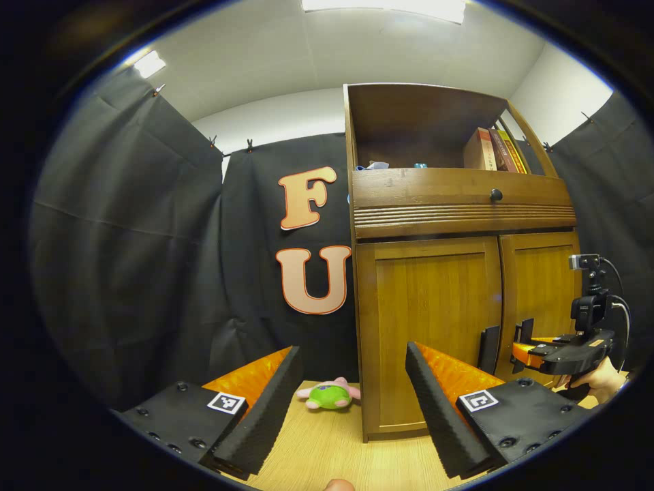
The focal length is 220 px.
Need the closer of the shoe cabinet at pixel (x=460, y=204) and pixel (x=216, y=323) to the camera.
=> The shoe cabinet at pixel (x=460, y=204) is the nearer one.
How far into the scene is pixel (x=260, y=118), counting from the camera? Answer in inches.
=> Close to 66.2 inches.
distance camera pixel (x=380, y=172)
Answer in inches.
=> 15.4 inches from the camera.
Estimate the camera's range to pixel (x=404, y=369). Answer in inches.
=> It's about 12.6 inches away.
